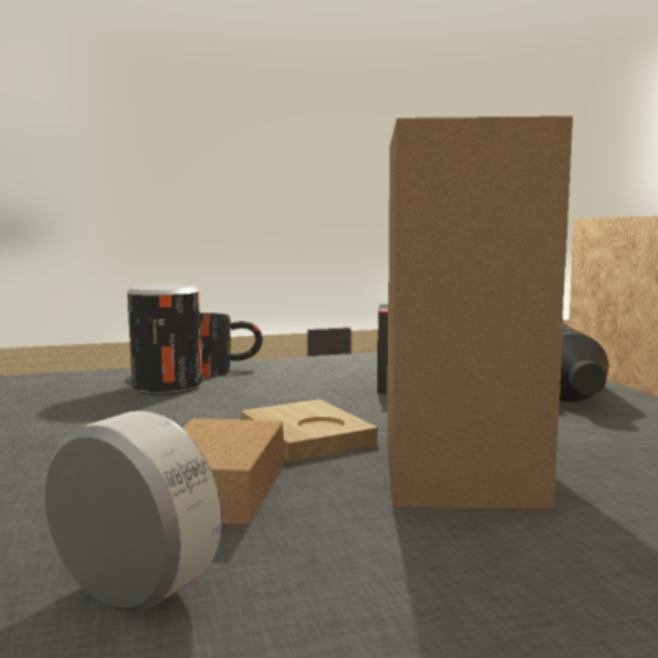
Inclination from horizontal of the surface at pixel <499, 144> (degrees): 90
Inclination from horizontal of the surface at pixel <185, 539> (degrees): 89
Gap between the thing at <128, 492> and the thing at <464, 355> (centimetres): 13.1
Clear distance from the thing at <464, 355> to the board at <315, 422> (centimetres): 0.7
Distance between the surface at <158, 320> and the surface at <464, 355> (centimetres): 37.7
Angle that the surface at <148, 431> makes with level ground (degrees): 21
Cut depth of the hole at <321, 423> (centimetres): 0.4
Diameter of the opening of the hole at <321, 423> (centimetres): 3.9
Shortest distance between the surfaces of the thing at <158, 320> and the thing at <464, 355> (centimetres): 25.7
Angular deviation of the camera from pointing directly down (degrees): 81
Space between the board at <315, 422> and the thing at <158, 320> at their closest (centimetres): 13.7
